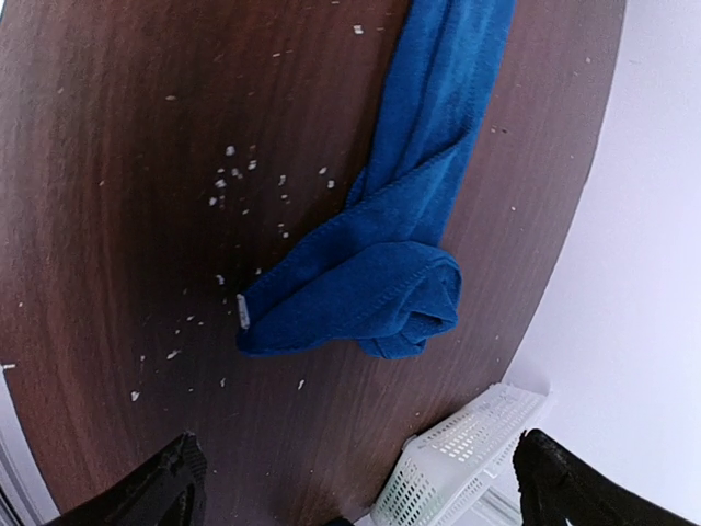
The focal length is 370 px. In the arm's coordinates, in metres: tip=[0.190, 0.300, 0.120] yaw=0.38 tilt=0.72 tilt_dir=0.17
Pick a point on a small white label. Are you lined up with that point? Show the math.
Small white label: at (244, 320)
Where the gripper would land if lowered vertically: (203, 282)
Offset right in the picture ≈ 0.009 m
Offset up in the picture ≈ -0.011 m
Picture right, in the arm's axes = (cos(yaw), sin(yaw)) = (cos(0.38), sin(0.38)) = (0.929, 0.371)
Picture up, in the arm's axes = (-sin(yaw), cos(yaw)) = (-0.371, 0.929)
Move = offset right · picture right + offset up · picture up = 0.009 · (0.929, 0.371) + (-0.011) · (-0.371, 0.929) = (0.012, -0.007) m
New position = tip + move = (0.190, 0.300) + (0.012, -0.007) = (0.202, 0.293) m
Distance to move = √(0.012² + (-0.007)²) = 0.014 m
Lined up (within 0.02 m)? 0.014 < 0.02, so yes
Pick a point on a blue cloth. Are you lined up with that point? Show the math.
Blue cloth: at (370, 279)
Where the gripper would land if lowered vertically: (203, 282)
Offset right in the picture ≈ 0.076 m
Offset up in the picture ≈ -0.015 m
Picture right, in the arm's axes = (cos(yaw), sin(yaw)) = (cos(0.38), sin(0.38)) = (0.929, 0.371)
Picture up, in the arm's axes = (-sin(yaw), cos(yaw)) = (-0.371, 0.929)
Move = offset right · picture right + offset up · picture up = 0.076 · (0.929, 0.371) + (-0.015) · (-0.371, 0.929) = (0.076, 0.014) m
New position = tip + move = (0.190, 0.300) + (0.076, 0.014) = (0.266, 0.314) m
Distance to move = √(0.076² + 0.014²) = 0.077 m
Lined up (within 0.02 m)? 0.077 ≥ 0.02, so no
